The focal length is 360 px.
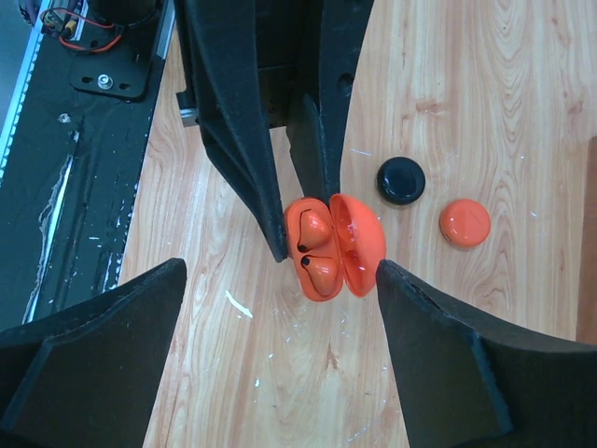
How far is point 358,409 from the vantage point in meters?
0.33

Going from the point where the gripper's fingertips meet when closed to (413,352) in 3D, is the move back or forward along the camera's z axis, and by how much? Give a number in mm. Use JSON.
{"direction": "back", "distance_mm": 44}

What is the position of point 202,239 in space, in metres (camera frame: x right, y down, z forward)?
(-0.087, 0.017, 0.342)

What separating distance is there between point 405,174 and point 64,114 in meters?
0.33

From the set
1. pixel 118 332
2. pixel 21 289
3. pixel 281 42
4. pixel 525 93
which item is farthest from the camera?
pixel 525 93

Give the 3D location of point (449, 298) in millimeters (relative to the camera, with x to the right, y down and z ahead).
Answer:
(43, 22, 102)

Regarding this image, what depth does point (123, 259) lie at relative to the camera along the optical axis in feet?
1.08

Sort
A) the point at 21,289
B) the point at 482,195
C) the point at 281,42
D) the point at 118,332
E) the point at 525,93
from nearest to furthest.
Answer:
the point at 118,332 < the point at 281,42 < the point at 21,289 < the point at 482,195 < the point at 525,93

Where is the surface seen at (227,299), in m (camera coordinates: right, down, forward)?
(-0.063, 0.072, 0.335)

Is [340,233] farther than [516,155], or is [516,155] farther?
[516,155]

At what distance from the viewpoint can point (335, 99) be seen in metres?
0.16

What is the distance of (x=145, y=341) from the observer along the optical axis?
111mm

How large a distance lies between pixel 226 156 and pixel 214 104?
0.098ft

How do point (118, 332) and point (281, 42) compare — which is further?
point (281, 42)

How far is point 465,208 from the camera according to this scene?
0.36 meters

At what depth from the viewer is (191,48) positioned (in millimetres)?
140

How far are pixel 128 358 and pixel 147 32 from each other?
362 millimetres

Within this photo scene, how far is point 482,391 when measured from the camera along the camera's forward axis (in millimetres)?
67

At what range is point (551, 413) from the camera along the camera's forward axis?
5.4cm

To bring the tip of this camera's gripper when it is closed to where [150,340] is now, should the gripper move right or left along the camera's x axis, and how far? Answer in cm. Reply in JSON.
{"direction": "left", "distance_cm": 4.0}

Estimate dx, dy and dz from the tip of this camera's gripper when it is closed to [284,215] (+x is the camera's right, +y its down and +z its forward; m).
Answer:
(0.001, -0.022, 0.018)

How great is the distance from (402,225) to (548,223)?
0.546 feet

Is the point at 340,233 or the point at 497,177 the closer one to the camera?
the point at 340,233

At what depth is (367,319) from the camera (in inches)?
13.68

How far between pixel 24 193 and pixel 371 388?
365 mm

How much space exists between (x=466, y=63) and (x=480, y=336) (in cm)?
42.6

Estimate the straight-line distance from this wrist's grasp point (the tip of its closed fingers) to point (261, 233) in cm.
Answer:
20.2
